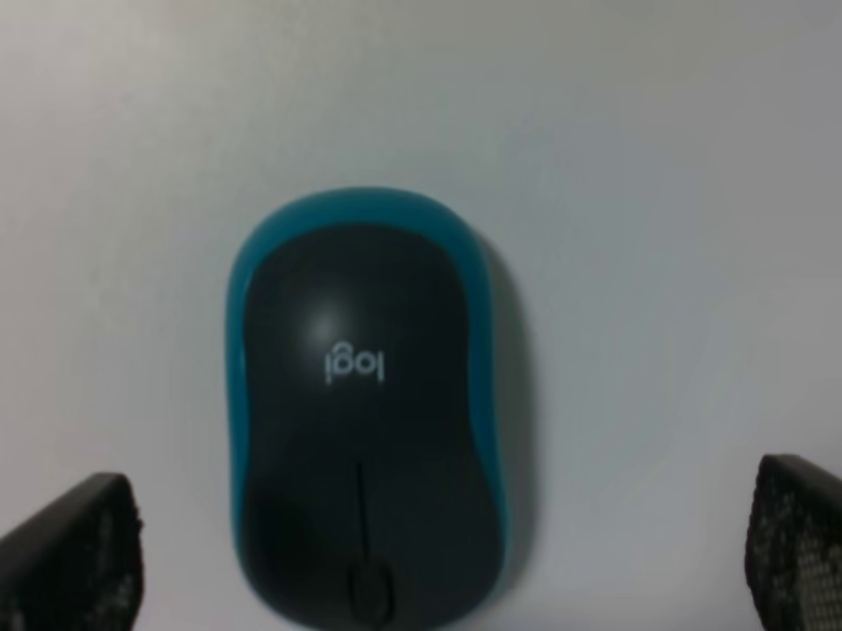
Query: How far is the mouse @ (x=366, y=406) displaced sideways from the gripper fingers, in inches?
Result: I'd say 0.5 in to the left.
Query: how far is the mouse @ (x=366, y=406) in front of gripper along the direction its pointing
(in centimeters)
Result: 2.5 cm along the approach axis.
